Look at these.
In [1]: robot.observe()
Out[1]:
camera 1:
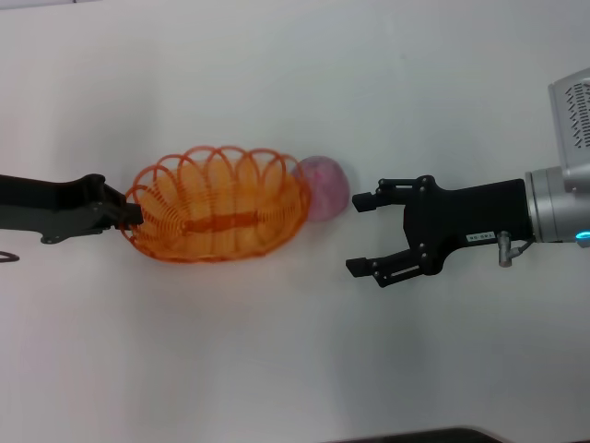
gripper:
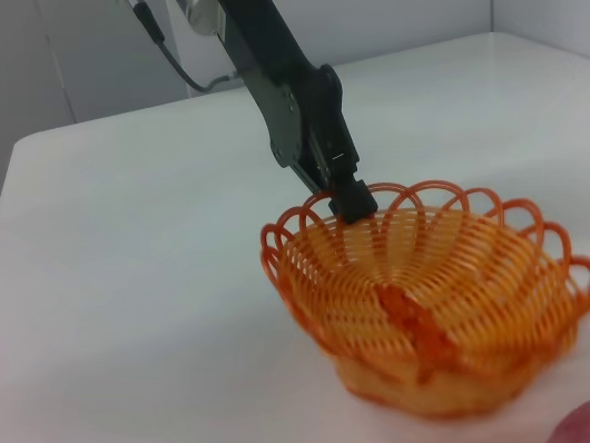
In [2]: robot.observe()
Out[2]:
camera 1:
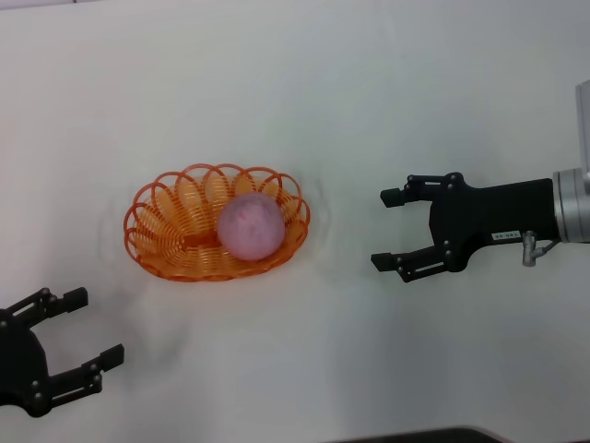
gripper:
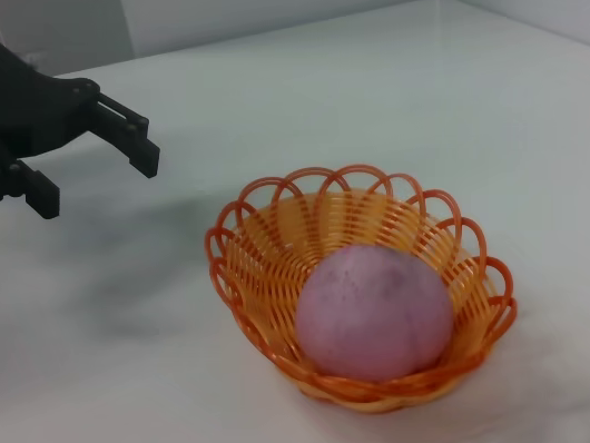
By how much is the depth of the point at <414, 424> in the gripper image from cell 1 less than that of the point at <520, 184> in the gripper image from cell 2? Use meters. 0.141 m.
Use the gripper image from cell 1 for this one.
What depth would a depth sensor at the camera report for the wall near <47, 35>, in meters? Around 1.053 m.
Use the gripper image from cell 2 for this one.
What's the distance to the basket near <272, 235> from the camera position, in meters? Around 0.373 m.
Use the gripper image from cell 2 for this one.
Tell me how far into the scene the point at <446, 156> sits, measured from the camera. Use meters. Around 0.478 m.
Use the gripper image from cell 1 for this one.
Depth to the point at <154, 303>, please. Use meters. Around 0.408 m.
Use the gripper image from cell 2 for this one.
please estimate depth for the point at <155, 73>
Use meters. Around 0.738 m.
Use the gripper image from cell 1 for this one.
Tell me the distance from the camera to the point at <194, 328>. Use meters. Around 0.378 m.
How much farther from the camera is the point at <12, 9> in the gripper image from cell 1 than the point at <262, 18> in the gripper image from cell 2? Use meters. 0.190 m.
